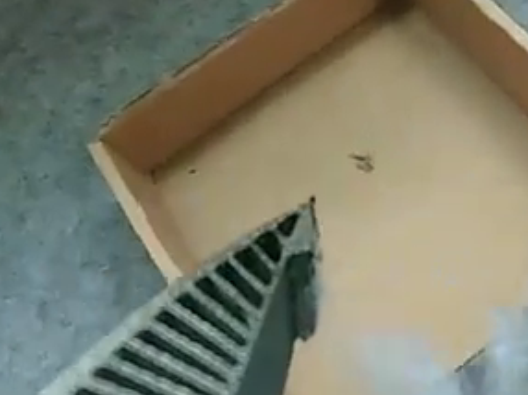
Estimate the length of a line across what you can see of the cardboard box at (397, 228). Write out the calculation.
Real span: about 15.0 cm
Edge pixels: (229, 38), (488, 331)
Span in pixels = sqrt((488 - 229)^2 + (331 - 38)^2) = 391 px
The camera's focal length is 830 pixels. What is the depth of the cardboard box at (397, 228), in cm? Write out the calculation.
Depth = focal length * real span / span in pixels = 830 * 15.0 / 391 = 31.8 cm
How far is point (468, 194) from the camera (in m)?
0.325
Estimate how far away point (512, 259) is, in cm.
30.9
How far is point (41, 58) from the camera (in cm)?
40.1
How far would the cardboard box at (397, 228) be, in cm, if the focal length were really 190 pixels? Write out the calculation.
Depth = focal length * real span / span in pixels = 190 * 15.0 / 391 = 7.3 cm
